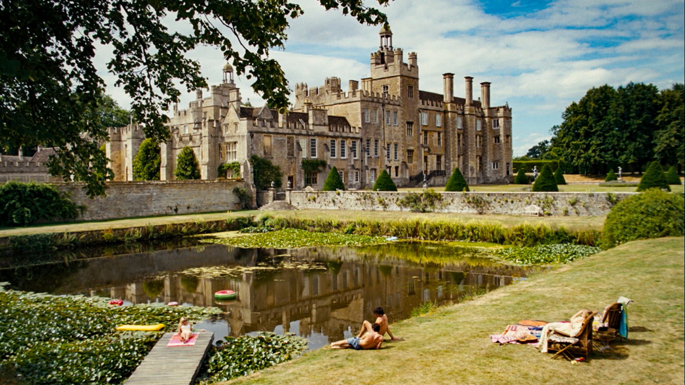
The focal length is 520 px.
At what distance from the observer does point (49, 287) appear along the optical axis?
15.2 meters

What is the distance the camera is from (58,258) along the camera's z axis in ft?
67.2

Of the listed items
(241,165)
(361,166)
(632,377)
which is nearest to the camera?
(632,377)

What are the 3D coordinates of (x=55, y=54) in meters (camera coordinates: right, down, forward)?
(-4.43, -2.14, 8.10)

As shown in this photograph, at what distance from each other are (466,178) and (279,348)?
4636 centimetres

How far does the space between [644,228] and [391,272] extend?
722cm

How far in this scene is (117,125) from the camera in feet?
185

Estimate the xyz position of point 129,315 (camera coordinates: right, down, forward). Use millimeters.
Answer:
(-4662, 2704, 11484)

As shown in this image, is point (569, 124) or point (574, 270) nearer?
point (574, 270)

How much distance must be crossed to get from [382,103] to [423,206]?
18.2 m

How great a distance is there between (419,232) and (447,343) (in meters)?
16.0

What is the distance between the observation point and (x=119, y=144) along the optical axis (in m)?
41.6

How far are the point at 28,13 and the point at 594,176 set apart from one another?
50.1 metres

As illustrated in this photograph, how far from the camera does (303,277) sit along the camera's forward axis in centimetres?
1586

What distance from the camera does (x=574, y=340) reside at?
267 inches

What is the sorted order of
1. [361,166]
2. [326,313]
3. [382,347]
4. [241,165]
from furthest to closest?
[361,166]
[241,165]
[326,313]
[382,347]

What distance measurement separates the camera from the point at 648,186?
26.7m

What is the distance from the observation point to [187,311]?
1204 cm

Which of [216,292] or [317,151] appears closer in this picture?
[216,292]

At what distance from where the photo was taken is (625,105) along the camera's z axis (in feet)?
141

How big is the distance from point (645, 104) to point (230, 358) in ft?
139

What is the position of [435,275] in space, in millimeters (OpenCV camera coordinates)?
(2816, 2495, 15820)

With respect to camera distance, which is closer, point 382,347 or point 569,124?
point 382,347
